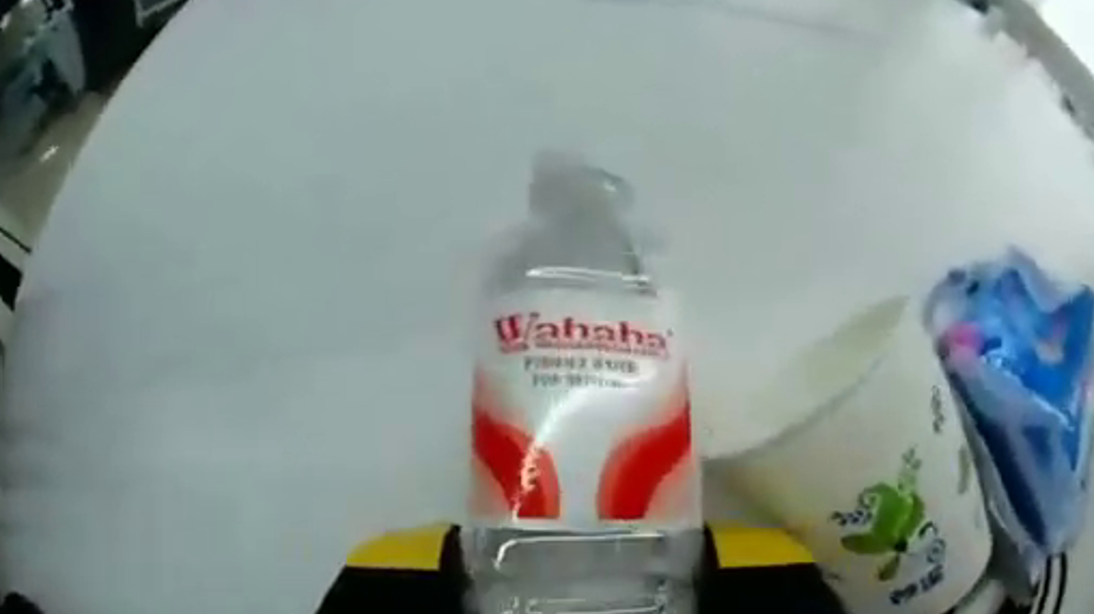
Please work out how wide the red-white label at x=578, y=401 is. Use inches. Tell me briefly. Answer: The red-white label at x=578, y=401 has a width of 1.8 in.
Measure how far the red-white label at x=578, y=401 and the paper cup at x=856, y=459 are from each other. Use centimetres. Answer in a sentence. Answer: The Euclidean distance from the red-white label at x=578, y=401 to the paper cup at x=856, y=459 measures 6.4 cm.
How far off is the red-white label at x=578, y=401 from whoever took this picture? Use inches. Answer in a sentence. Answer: Looking through the camera, the red-white label at x=578, y=401 is about 3.6 in away.
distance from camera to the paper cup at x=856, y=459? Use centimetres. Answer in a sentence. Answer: The estimated depth of the paper cup at x=856, y=459 from the camera is 8.4 cm.
